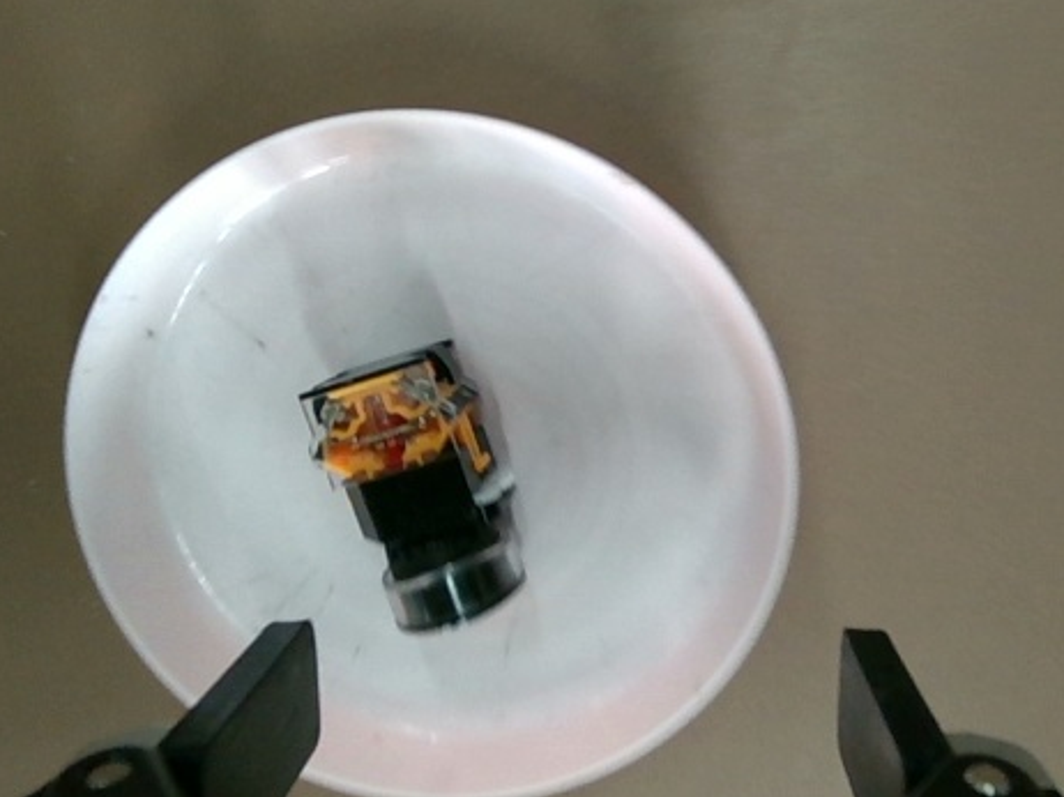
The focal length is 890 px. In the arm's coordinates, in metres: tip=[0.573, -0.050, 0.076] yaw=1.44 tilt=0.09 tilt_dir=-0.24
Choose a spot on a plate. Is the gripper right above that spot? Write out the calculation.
Plate: pixel (710, 348)
Where the gripper would land: (605, 491)
Error right in the image ≈ 0.028 m
Error up in the image ≈ 0.039 m
Image right, in the arm's axes = (cos(yaw), sin(yaw)) = (cos(1.44), sin(1.44)) = (0.130, 0.991)
Image up, in the arm's axes = (-sin(yaw), cos(yaw)) = (-0.991, 0.130)
Move = error right · image right + error up · image up = 0.028 · (0.130, 0.991) + 0.039 · (-0.991, 0.130) = (-0.035, 0.033) m
New position = tip + move = (0.573, -0.050) + (-0.035, 0.033) = (0.538, -0.017) m
Distance to move = √((-0.035)² + 0.033²) = 0.048 m
Lined up (within 0.02 m)? 0.048 ≥ 0.02, so no
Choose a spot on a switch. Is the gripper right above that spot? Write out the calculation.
Switch: pixel (415, 484)
Where the gripper would land: (605, 491)
Error right in the image ≈ -0.044 m
Error up in the image ≈ 0.012 m
Image right, in the arm's axes = (cos(yaw), sin(yaw)) = (cos(1.44), sin(1.44)) = (0.130, 0.991)
Image up, in the arm's axes = (-sin(yaw), cos(yaw)) = (-0.991, 0.130)
Move = error right · image right + error up · image up = -0.044 · (0.130, 0.991) + 0.012 · (-0.991, 0.130) = (-0.018, -0.042) m
New position = tip + move = (0.573, -0.050) + (-0.018, -0.042) = (0.555, -0.092) m
Distance to move = √((-0.018)² + (-0.042)²) = 0.046 m
Lined up (within 0.02 m)? 0.046 ≥ 0.02, so no
